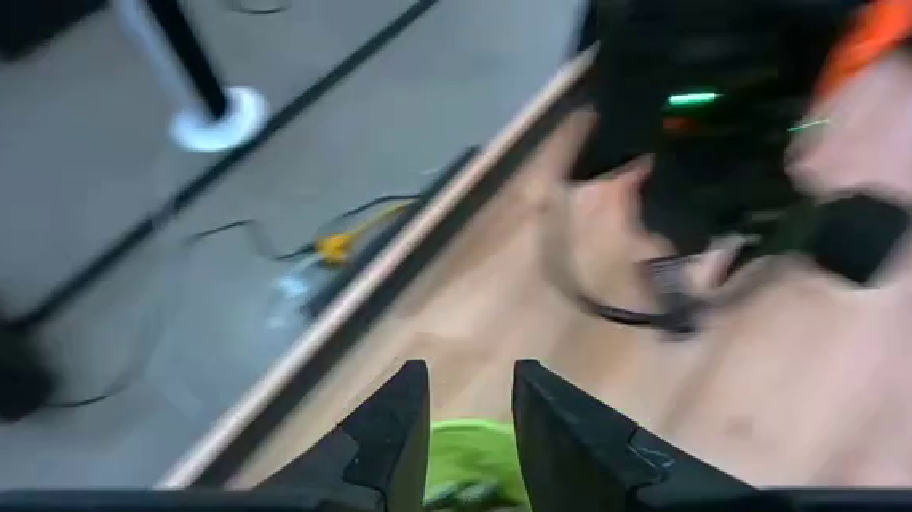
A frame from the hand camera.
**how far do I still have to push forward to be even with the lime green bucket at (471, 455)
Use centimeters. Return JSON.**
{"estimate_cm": 18.5}

